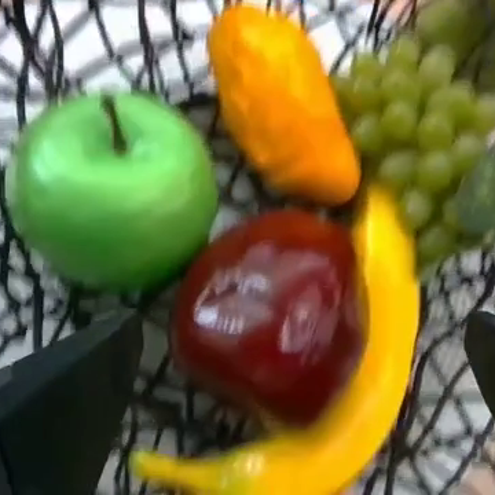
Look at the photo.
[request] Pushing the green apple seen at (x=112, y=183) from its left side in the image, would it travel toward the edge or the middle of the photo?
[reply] The middle
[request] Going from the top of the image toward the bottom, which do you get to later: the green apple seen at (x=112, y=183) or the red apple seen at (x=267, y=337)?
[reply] The red apple
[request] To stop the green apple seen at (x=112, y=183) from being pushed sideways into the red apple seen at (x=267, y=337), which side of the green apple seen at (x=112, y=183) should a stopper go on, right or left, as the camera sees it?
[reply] Right
